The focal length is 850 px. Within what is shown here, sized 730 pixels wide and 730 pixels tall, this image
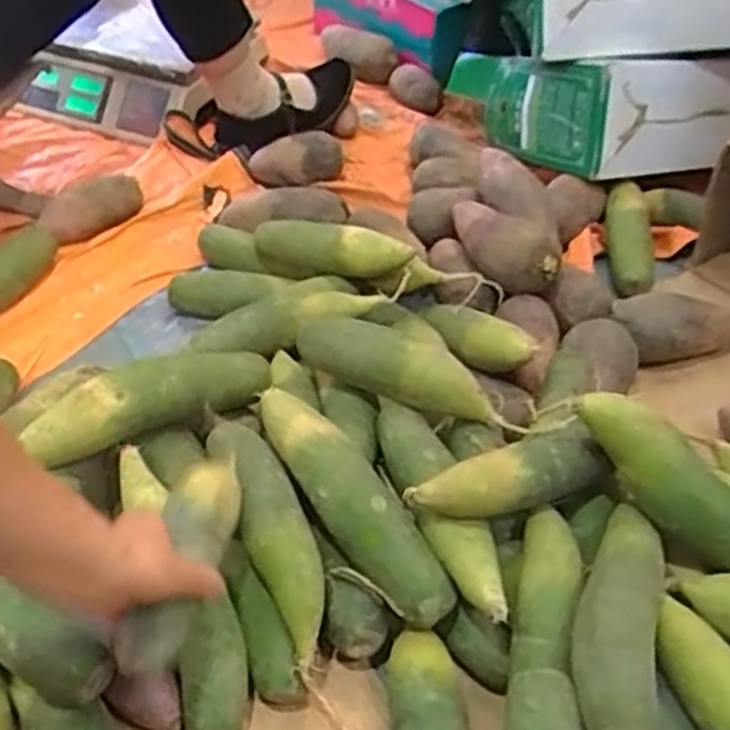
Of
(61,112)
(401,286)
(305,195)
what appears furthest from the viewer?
(61,112)

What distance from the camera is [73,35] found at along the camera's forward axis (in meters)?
1.43

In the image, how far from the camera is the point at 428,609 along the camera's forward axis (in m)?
0.64

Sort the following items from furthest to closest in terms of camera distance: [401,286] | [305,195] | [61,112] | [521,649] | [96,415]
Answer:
[61,112] → [305,195] → [401,286] → [96,415] → [521,649]

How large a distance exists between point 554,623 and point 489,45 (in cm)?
106.4

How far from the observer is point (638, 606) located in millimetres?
578

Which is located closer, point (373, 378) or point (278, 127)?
point (373, 378)

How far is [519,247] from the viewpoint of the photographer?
92.4 centimetres

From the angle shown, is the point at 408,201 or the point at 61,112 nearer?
the point at 408,201

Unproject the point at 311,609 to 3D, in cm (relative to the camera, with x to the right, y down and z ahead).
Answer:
(-4.1, 18.6, 63.5)

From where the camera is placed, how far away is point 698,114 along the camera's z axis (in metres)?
1.13

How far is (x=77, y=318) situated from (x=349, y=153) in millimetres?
523

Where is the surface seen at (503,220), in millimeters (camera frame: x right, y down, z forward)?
(157, -163, 974)

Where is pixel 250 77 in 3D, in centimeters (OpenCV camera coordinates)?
(-17.2, -42.9, 129.1)

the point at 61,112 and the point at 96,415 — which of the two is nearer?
the point at 96,415

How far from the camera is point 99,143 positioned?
4.479 feet

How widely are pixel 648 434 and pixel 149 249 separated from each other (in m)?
0.73

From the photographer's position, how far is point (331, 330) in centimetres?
75.9

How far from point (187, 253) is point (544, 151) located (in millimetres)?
510

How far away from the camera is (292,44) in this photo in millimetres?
1627

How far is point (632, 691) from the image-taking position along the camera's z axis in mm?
543

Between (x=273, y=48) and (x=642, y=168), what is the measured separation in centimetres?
80.4

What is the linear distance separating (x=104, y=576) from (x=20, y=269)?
646 millimetres
